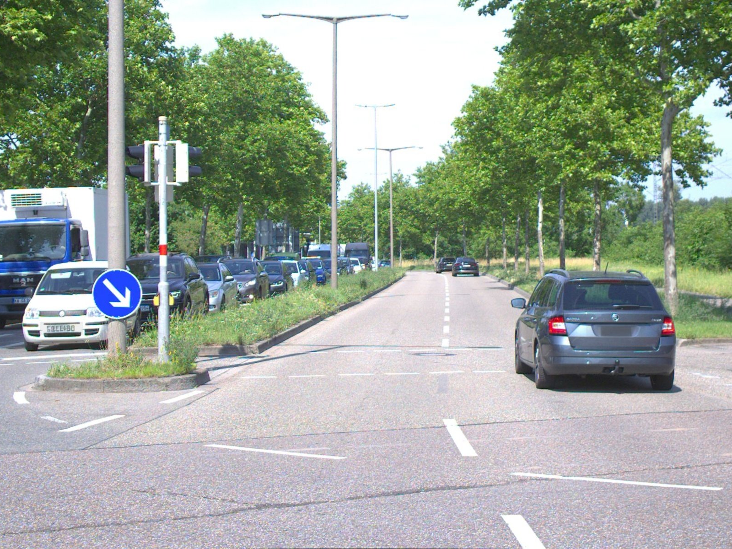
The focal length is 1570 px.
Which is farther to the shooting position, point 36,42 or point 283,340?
point 36,42

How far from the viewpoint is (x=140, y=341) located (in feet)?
93.6

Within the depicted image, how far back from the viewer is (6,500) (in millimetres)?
10228

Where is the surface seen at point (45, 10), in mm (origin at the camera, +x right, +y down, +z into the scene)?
(-7469, -6100, 36424)

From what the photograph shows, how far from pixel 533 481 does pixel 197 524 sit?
9.35 ft

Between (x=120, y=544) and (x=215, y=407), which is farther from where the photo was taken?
(x=215, y=407)

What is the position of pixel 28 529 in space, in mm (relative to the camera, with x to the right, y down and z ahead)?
(-1949, 1463, 9051)

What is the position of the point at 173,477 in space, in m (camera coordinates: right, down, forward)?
(-1.39, 1.46, 11.36)

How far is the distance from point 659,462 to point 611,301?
19.4 ft

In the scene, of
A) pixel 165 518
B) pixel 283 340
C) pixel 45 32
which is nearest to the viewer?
pixel 165 518

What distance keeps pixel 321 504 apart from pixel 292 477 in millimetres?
1283

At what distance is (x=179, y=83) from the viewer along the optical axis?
5169cm

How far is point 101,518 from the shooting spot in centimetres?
939

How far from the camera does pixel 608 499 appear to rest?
10190 mm

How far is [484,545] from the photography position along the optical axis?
8.52 metres

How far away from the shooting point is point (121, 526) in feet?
30.2

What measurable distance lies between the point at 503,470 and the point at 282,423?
396 cm

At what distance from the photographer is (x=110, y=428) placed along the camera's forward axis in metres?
14.6

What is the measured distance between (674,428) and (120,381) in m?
6.68

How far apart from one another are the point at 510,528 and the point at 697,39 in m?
25.8

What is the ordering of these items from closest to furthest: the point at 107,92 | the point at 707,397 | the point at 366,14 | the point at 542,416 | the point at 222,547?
the point at 222,547, the point at 542,416, the point at 707,397, the point at 107,92, the point at 366,14

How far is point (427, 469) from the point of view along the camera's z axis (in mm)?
11784
